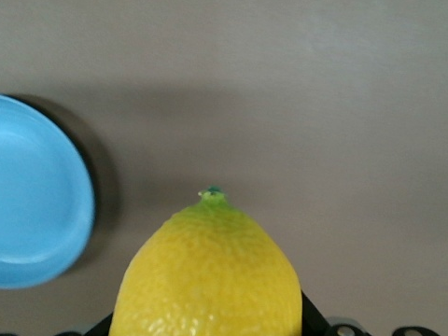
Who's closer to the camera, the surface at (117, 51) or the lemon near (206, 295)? lemon near (206, 295)
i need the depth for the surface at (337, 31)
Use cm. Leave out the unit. 31.3
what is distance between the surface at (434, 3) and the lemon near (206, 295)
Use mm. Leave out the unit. 329
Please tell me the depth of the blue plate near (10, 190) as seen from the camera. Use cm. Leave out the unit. 37.2
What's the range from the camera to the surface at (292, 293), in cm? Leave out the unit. 11.2
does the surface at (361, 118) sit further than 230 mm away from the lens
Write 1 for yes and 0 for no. 1
